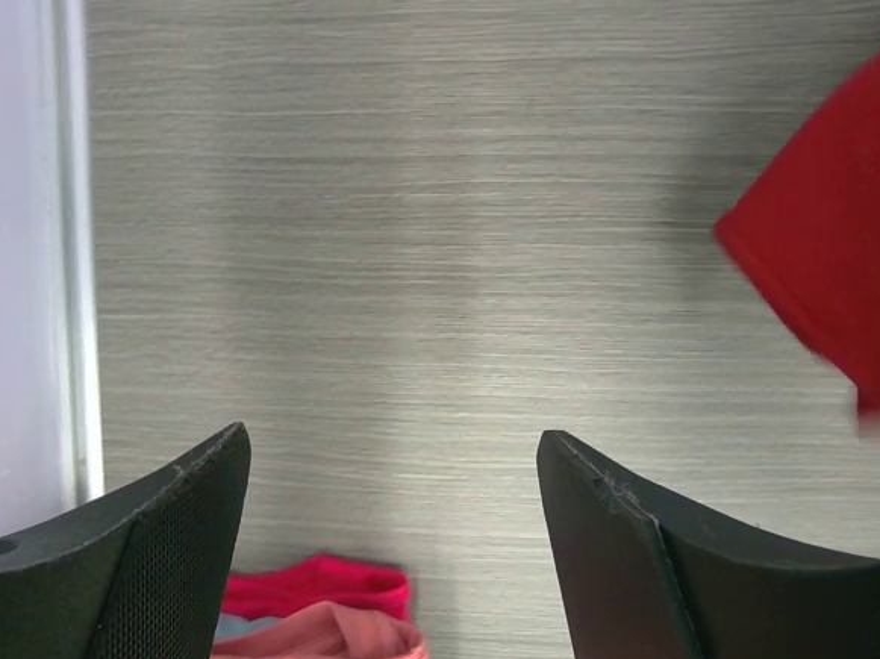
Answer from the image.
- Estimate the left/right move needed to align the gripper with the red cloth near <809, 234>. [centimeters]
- Should be 16.8 centimeters right.
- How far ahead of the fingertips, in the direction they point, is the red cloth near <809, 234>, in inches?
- 4.5 inches or so.
